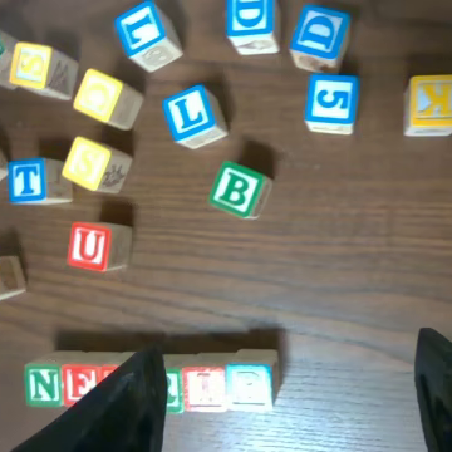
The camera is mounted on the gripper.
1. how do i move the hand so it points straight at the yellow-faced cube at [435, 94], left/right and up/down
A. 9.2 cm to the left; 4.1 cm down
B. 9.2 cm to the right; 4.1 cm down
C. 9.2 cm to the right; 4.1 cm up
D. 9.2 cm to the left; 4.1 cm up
C
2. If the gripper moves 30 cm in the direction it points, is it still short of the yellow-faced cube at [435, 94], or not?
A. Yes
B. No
B
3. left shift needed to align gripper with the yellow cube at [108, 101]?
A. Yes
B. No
A
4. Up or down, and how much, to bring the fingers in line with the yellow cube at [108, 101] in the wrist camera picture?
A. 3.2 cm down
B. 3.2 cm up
B
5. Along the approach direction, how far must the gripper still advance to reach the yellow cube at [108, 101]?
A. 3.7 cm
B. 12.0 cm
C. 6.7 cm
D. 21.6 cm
D
